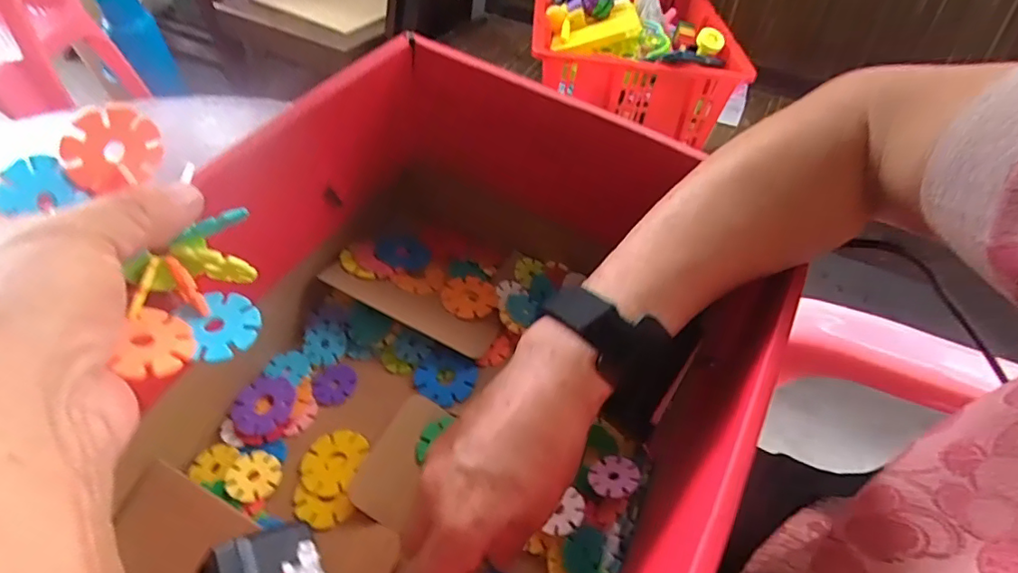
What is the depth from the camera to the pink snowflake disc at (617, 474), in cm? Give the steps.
Opposite edges: (587, 477), (641, 477)
True size across the view: about 3.5 cm
Size in pixels = 641 - 587 = 54 px
Focal length: about 540 px
Distance from the camera = focal length * true size / size in pixels = 540 * 3.5 / 54 = 35.0 cm
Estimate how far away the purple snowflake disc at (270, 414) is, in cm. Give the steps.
Opposite edges: (232, 406), (293, 406)
True size across the view: about 4.2 cm
Size in pixels = 293 - 232 = 61 px
Distance from the camera = focal length * true size / size in pixels = 540 * 4.2 / 61 = 37.2 cm
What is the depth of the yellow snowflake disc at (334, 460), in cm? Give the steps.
Opposite edges: (348, 429), (313, 495)
True size across the view: about 4.8 cm
Size in pixels = sqrt((348 - 313)^2 + (495 - 429)^2) = 75 px
Distance from the camera = focal length * true size / size in pixels = 540 * 4.8 / 75 = 34.6 cm
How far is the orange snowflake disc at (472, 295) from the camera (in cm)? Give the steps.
Opposite edges: (439, 297), (498, 297)
True size across the view: about 4.5 cm
Size in pixels = 498 - 439 = 59 px
Distance from the camera = focal length * true size / size in pixels = 540 * 4.5 / 59 = 41.2 cm
